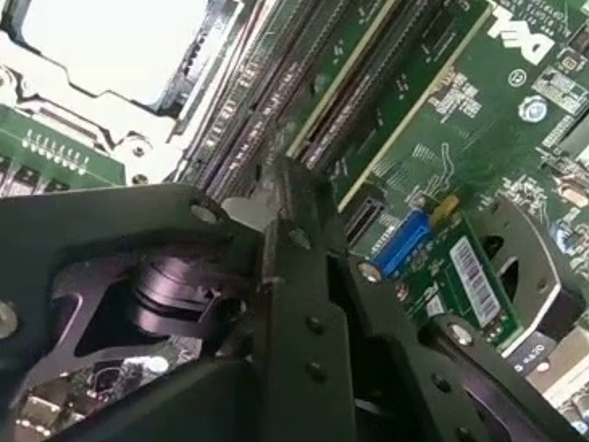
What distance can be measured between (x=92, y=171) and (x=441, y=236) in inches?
4.46

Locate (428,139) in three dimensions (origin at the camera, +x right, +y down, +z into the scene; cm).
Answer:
(4.2, -2.5, 20.4)

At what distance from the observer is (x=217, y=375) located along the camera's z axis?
0.086 metres

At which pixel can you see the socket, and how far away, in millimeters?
(126, 0), 172 millimeters

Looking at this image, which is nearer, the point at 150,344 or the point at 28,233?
the point at 28,233

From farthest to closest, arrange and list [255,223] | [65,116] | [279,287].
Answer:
[65,116], [255,223], [279,287]

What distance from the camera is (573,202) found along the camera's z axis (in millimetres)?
213

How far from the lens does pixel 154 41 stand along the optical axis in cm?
17.8

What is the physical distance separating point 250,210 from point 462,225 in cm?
7.9

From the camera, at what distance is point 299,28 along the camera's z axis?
0.182 meters

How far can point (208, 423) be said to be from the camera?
0.077m

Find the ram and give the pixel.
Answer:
[415, 81]

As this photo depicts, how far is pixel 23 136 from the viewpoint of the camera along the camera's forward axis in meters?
0.199

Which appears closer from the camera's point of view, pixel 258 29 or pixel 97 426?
pixel 97 426

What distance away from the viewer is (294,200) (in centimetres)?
14.6

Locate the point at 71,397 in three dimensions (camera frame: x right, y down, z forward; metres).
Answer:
(-0.088, 0.070, 0.247)

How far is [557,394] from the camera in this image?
9.46 inches

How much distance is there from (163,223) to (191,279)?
0.013m

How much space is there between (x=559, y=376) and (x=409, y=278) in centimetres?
7.9
